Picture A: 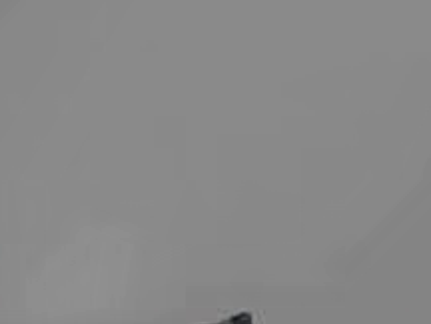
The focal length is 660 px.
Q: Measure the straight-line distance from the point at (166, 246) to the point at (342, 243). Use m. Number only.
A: 0.183
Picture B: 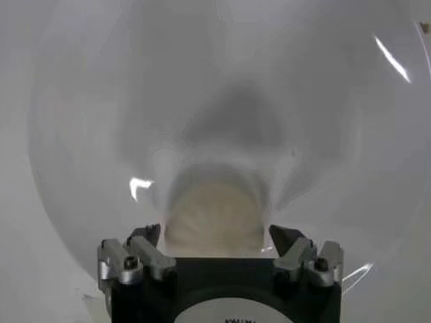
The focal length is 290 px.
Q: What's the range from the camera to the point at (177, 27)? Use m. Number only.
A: 0.227
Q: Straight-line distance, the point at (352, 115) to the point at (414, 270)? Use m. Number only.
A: 0.158
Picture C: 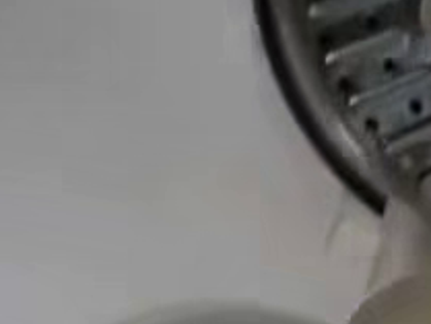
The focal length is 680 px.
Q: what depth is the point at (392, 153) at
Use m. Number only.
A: 0.326
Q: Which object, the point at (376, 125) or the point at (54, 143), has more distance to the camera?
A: point at (54, 143)
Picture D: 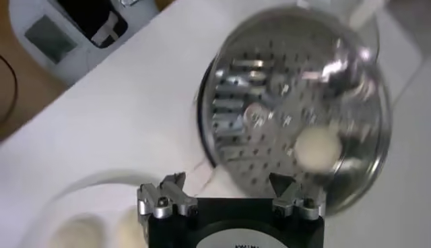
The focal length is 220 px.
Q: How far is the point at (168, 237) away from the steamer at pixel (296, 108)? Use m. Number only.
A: 0.321
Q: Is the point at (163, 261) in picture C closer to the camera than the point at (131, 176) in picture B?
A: no
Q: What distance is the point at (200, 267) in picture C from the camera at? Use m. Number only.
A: 0.470
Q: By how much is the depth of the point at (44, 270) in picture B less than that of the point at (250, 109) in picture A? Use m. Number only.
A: 0.429
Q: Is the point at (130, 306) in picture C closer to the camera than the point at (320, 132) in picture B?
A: no
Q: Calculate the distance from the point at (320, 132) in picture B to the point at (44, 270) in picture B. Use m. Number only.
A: 0.272
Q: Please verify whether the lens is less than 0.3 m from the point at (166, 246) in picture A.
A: no
